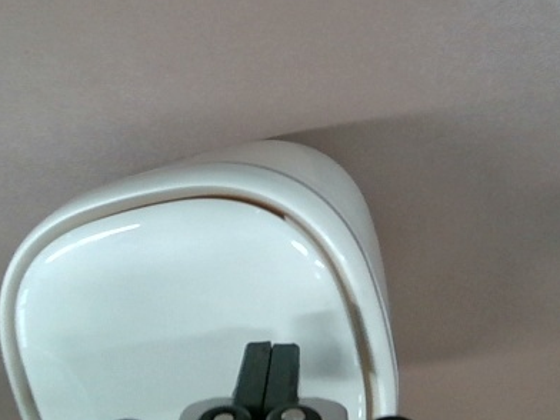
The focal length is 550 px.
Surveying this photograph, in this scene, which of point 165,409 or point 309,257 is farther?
point 165,409

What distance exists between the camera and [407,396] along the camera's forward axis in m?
0.314

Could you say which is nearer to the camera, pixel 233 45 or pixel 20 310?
pixel 20 310

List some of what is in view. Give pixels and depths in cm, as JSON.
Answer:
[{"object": "lid", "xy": [185, 315], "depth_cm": 17.1}]

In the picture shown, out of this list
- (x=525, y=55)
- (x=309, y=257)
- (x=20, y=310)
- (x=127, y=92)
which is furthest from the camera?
(x=127, y=92)

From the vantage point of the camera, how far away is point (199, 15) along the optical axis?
28.1 cm

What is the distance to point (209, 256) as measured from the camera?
0.532 ft

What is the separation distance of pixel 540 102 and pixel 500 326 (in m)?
0.121

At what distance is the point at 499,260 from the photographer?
28.7 centimetres

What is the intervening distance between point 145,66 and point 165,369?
17.3 centimetres

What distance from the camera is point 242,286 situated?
0.164 m

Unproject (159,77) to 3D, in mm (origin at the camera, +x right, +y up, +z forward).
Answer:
(-64, 70, 292)

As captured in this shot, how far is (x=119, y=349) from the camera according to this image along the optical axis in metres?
0.178

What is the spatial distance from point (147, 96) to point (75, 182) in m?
0.065

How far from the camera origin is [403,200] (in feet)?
0.943

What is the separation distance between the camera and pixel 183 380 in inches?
7.06

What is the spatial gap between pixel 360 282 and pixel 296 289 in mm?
19

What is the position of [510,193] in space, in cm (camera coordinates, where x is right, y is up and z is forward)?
(11.9, 0.8, 27.8)
